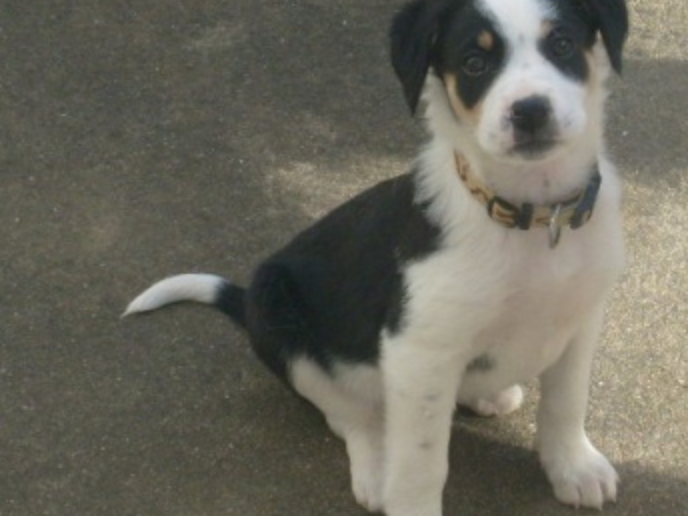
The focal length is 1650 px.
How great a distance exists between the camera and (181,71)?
4.14 metres

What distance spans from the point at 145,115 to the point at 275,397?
0.94m

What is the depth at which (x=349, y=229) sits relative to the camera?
3.12 meters

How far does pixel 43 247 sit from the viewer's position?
3691mm

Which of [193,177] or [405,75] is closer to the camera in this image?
[405,75]

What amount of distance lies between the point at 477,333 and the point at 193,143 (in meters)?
1.29

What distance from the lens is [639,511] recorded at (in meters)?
3.19

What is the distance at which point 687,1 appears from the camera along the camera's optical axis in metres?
4.38

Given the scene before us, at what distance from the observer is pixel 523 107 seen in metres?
2.66

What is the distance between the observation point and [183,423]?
11.0ft

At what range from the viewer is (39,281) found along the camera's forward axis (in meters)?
3.61

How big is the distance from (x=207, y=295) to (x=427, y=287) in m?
0.74

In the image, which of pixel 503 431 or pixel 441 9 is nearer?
pixel 441 9

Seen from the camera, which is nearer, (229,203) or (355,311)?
(355,311)

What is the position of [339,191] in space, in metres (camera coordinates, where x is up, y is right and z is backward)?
(0.16, -0.01, -3.84)

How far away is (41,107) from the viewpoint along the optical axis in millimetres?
4038

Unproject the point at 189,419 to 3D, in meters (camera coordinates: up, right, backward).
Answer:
(-0.32, -0.31, -3.35)

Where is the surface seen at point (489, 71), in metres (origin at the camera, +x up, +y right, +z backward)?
(0.31, 0.24, -2.75)

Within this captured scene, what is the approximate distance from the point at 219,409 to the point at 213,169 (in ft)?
2.34

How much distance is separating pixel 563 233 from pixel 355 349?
1.49 feet

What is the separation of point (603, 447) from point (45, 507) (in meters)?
1.10
